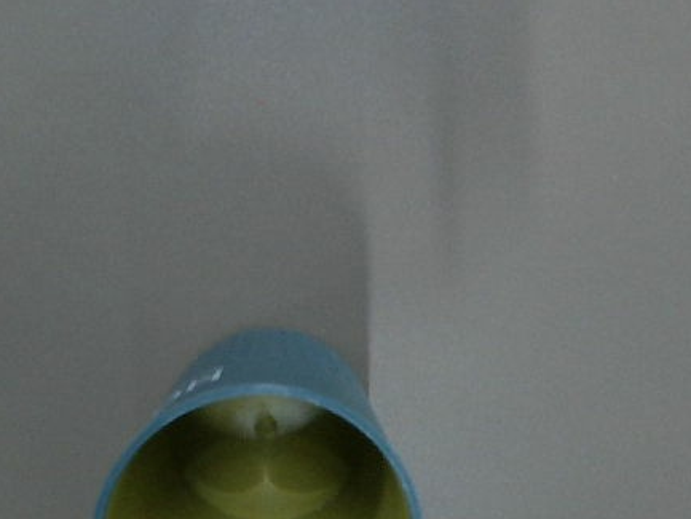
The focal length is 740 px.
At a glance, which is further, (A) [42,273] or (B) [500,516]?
(B) [500,516]

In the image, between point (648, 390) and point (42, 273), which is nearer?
point (42, 273)

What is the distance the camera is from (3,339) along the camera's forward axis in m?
0.265

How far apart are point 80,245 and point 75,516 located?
0.338 ft

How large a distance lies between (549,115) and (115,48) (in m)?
0.159

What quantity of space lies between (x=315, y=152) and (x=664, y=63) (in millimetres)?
131

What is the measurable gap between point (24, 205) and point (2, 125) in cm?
2.9

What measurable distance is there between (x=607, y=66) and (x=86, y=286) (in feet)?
0.676

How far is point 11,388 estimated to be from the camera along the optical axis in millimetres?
267

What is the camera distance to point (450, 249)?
10.86 inches

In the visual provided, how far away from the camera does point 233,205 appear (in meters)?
0.268

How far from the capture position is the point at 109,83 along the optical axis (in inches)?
10.24

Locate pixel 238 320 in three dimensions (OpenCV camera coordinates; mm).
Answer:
(-40, 23, 272)

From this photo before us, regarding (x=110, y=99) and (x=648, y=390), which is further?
(x=648, y=390)

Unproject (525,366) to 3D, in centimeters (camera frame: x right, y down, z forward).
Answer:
(6.8, 4.0, 28.2)

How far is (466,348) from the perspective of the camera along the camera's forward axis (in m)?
0.280

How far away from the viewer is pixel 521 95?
273mm

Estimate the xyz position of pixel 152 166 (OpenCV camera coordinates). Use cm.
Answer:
(-7.0, -3.4, 26.4)

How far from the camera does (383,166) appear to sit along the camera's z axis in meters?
0.271

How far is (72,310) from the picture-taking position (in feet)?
0.874

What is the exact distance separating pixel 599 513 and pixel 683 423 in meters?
0.047
